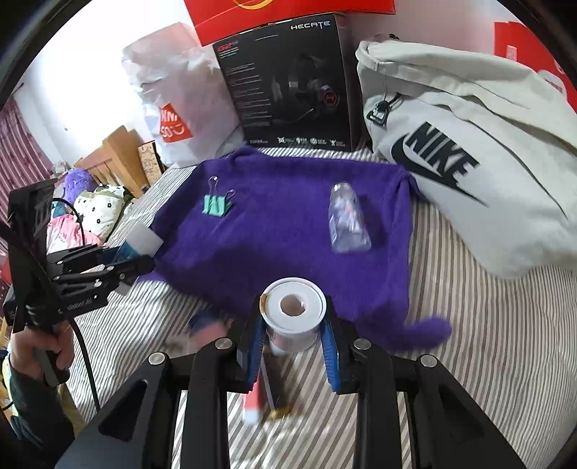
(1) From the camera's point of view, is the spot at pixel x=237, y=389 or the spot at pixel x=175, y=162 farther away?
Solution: the spot at pixel x=175, y=162
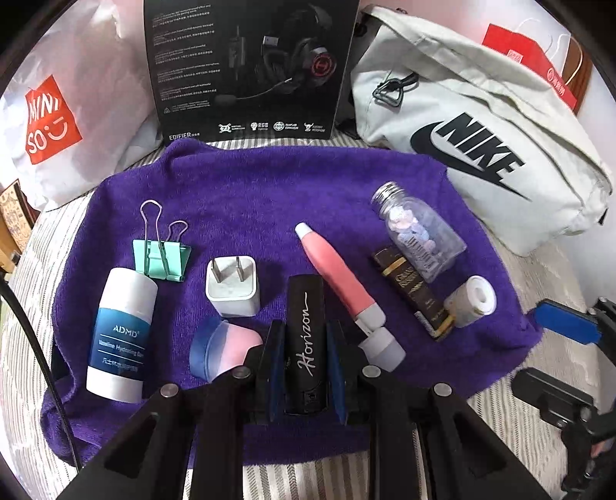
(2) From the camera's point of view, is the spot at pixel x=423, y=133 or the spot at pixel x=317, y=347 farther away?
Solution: the spot at pixel x=423, y=133
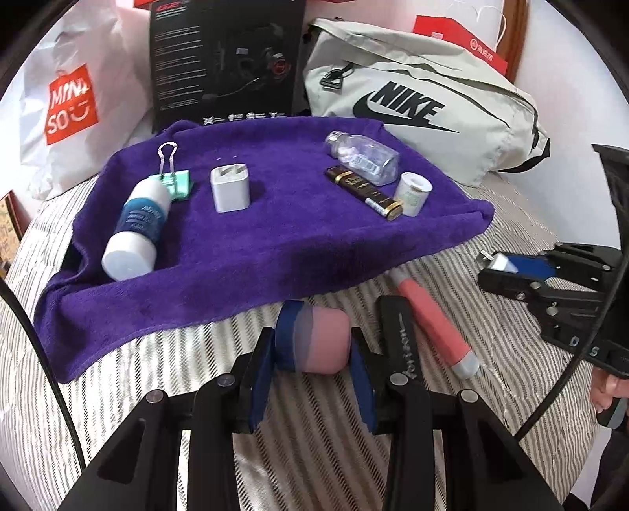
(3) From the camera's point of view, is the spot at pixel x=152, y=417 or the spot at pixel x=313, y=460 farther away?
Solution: the spot at pixel x=313, y=460
